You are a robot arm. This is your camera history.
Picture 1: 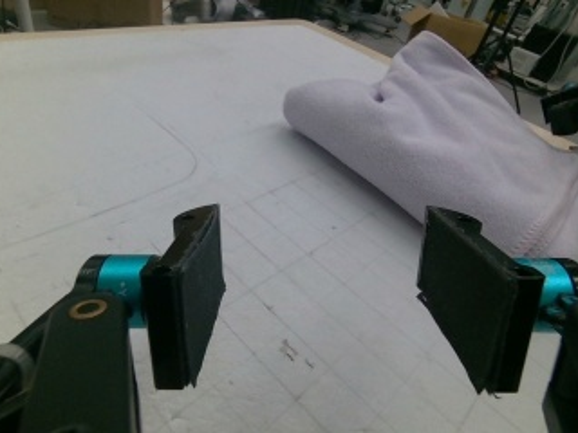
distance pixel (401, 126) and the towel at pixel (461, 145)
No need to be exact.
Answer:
About 4 centimeters.
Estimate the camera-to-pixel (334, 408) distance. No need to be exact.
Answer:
Its depth is about 14 centimeters.
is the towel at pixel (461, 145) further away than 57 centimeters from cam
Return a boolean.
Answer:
false
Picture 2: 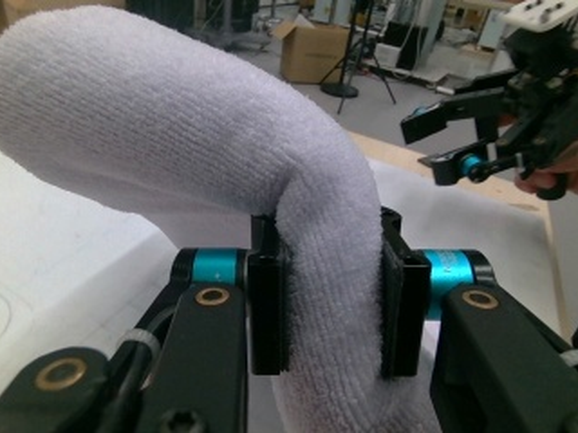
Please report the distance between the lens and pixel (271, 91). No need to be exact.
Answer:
9 centimeters.
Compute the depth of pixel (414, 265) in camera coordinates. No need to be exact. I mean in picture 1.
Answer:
Depth: 21 centimeters.
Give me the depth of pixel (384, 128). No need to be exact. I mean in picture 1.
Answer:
It's roughly 24 centimeters from the lens.
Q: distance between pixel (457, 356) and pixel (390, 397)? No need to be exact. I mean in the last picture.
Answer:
Around 2 centimeters.
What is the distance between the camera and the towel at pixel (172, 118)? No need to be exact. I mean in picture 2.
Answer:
I'd say 8 centimeters.
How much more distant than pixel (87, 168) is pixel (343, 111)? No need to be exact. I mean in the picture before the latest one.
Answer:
By about 4 centimeters.
